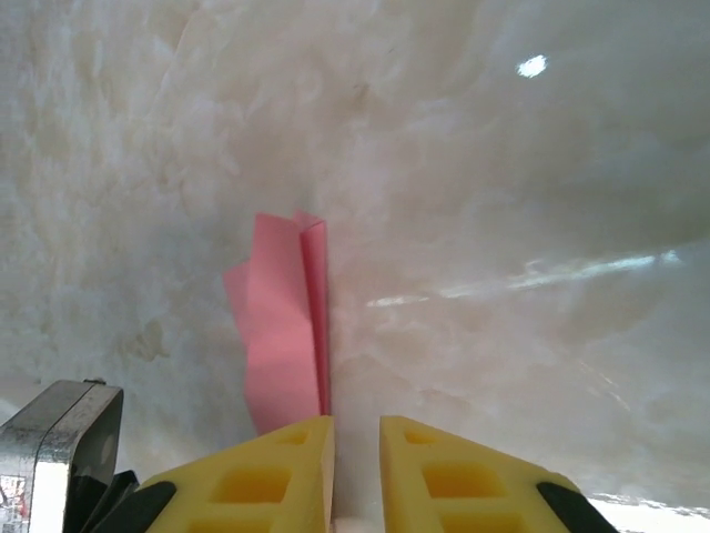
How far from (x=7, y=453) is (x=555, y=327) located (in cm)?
15.9

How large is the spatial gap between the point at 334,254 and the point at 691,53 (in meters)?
0.129

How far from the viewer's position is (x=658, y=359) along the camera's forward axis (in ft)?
0.383

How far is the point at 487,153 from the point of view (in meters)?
0.141

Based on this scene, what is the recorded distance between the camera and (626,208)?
4.66 inches

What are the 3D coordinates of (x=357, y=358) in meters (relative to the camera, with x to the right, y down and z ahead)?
(0.001, 0.036, 0.182)

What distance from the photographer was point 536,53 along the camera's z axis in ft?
0.423

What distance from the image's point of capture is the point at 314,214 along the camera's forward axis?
19.0 cm

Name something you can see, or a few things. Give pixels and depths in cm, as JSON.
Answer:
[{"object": "paper", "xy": [283, 322], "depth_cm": 20.4}]

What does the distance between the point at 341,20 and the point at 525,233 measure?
0.366 ft

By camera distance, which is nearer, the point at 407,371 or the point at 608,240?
the point at 608,240

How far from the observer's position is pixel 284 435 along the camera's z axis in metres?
0.080

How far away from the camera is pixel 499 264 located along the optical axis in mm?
142

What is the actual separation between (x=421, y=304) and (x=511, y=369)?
0.126ft

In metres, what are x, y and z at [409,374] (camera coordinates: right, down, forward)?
(0.021, 0.039, 0.166)

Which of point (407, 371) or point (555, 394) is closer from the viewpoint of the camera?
point (555, 394)

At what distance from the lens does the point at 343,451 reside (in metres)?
0.191

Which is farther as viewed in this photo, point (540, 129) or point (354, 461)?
point (354, 461)
